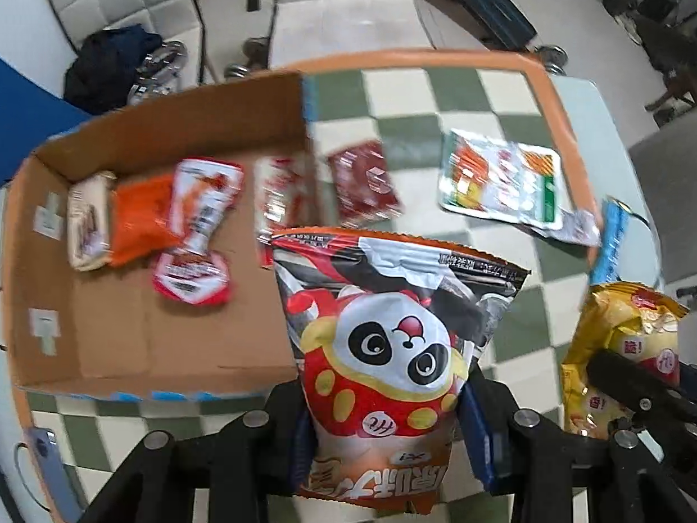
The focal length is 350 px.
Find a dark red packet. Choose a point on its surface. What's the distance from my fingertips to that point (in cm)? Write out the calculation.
Where the fingertips would meet: at (387, 352), depth ≈ 13.1 cm
Dark red packet: at (365, 193), depth ≈ 34.5 cm
Forward = object depth - fingertip depth = 34.5 - 13.1 = 21.4 cm
Right of the fingertips ≈ -2.3 cm
Down from the fingertips ≈ -10.5 cm
Distance = sqrt(forward^2 + right^2 + down^2) = sqrt(21.4^2 + (-2.3)^2 + (-10.5)^2) = 23.9 cm
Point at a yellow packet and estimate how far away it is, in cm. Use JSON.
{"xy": [633, 320], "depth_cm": 13.1}
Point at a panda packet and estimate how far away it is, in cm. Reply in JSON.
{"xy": [390, 318], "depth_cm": 8.6}
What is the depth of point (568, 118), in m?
0.413
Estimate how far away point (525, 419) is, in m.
0.075
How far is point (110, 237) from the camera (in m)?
0.273
